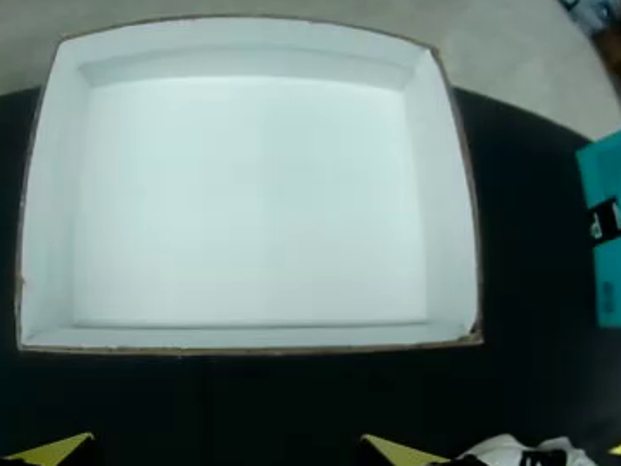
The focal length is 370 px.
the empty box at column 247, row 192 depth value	0.362 m
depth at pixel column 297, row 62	0.378 m
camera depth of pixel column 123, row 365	0.301 m
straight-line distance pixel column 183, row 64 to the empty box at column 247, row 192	0.162 m
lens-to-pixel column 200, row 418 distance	0.307 m
